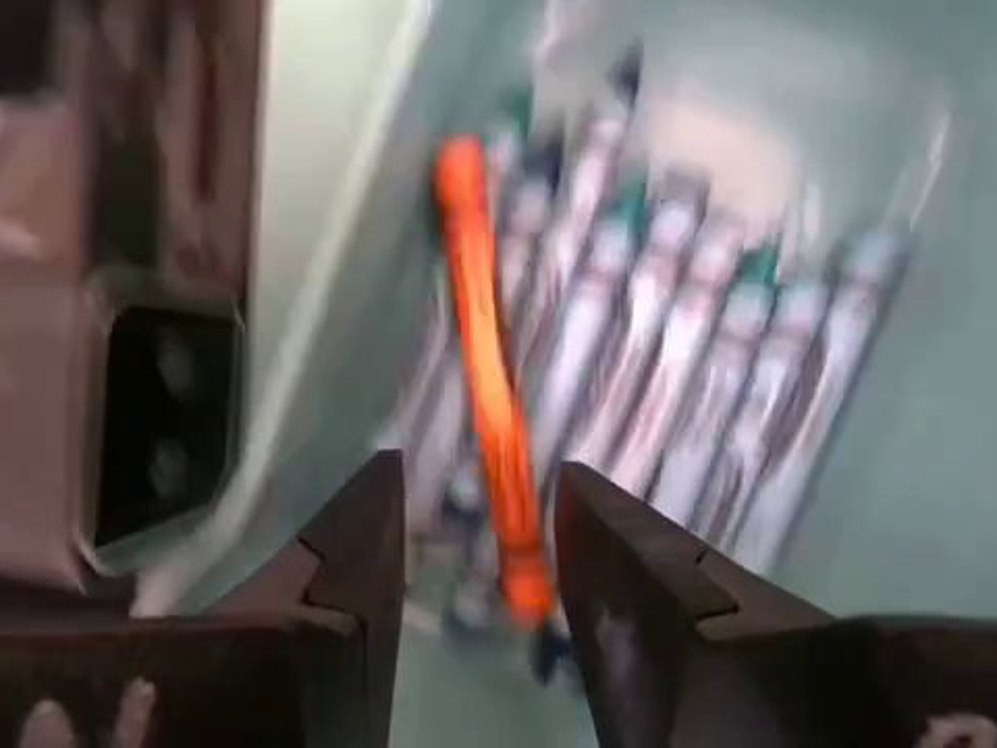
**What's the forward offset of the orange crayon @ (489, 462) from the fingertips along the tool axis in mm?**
11

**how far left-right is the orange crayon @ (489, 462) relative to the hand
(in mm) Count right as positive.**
3

